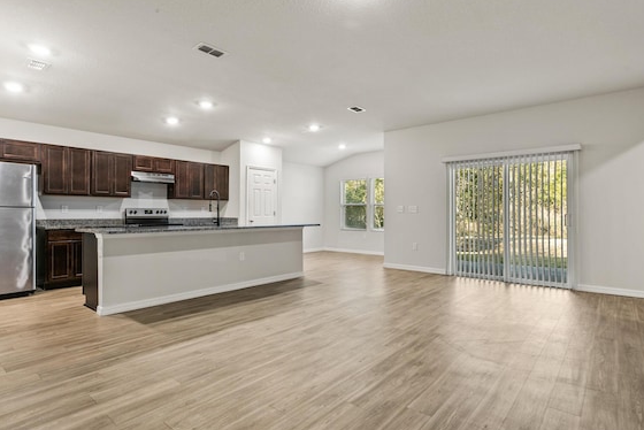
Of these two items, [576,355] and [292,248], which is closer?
[576,355]

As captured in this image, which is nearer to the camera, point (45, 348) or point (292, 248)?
point (45, 348)

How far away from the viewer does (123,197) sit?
630 centimetres

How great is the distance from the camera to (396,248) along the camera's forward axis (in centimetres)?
682

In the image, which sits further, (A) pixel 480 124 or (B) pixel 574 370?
(A) pixel 480 124

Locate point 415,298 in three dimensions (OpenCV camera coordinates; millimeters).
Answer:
(1199, 1067, 4426)

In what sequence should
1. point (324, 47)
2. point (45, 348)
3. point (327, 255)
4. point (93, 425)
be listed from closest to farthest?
point (93, 425) < point (45, 348) < point (324, 47) < point (327, 255)

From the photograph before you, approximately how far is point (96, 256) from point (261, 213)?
408 cm

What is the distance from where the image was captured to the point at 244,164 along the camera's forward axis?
742 centimetres

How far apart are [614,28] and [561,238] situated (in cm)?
291

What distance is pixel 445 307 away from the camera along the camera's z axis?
399 centimetres

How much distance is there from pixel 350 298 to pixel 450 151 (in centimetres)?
334

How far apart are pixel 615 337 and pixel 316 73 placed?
3.94 m

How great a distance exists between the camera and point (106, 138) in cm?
636

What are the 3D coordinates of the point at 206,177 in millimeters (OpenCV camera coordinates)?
(-2398, -772, 7347)

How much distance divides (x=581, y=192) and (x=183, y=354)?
5379 mm

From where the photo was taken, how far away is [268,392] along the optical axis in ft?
6.95

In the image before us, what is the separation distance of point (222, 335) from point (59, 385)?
3.89 feet

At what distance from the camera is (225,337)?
306 cm

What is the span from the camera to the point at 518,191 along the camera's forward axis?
5.36 meters

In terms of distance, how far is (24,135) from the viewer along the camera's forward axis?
553 cm

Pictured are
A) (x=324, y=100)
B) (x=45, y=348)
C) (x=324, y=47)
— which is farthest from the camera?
(x=324, y=100)

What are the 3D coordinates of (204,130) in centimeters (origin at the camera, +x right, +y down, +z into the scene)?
(-215, -154, 648)
